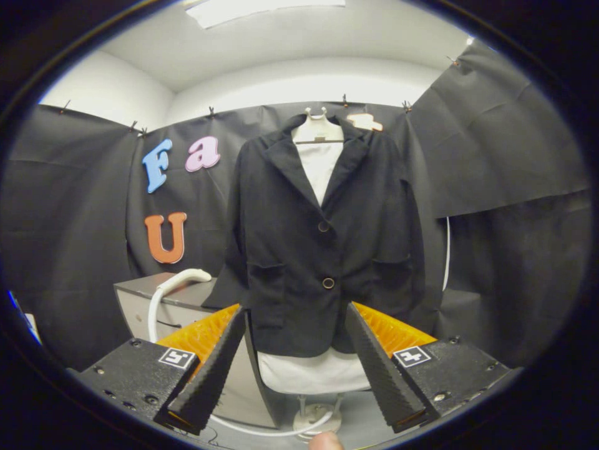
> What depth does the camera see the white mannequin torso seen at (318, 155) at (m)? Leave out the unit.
0.442
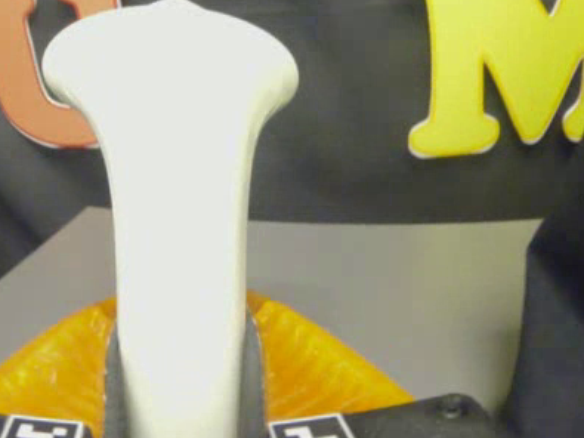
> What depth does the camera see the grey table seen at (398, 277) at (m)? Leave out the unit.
0.373
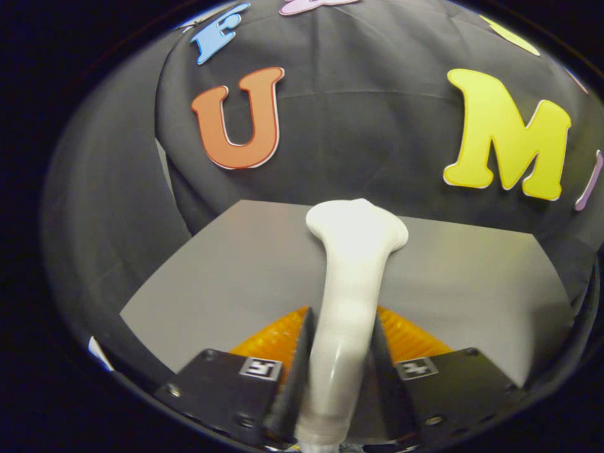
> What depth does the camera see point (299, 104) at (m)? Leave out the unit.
0.371
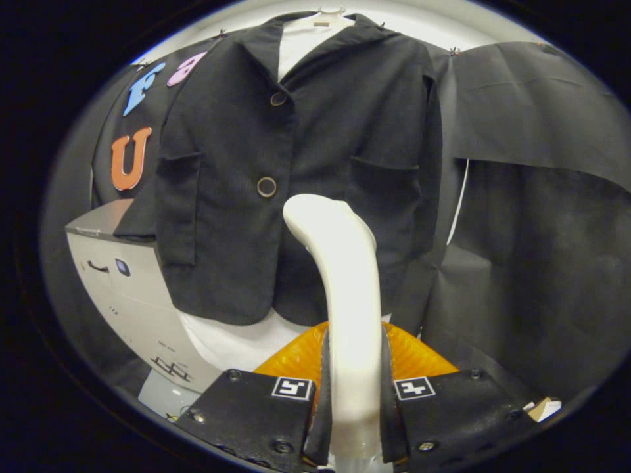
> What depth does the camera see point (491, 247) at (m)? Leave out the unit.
0.550
